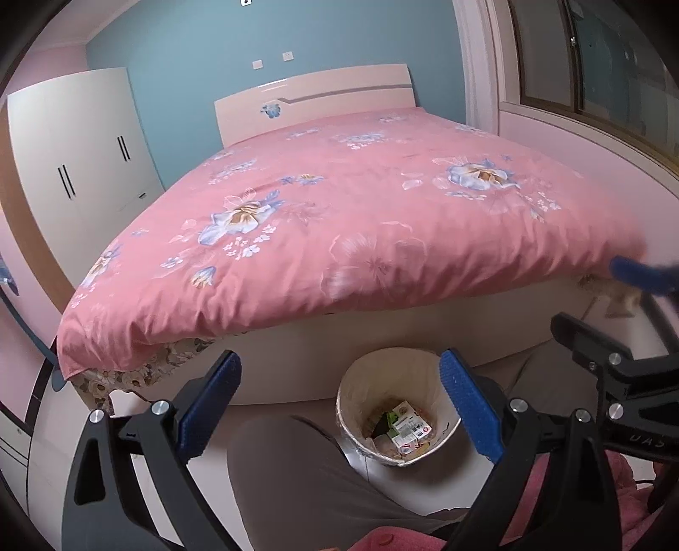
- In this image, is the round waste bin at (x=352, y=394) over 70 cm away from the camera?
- no
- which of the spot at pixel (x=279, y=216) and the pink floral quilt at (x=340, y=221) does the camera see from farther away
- the spot at pixel (x=279, y=216)
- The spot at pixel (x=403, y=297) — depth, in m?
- around 0.369 m
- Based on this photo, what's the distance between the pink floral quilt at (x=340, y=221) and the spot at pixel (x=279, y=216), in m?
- around 0.155 m
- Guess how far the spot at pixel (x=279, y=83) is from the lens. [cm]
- around 171.0 cm
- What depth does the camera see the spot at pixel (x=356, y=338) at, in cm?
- around 52.2 cm
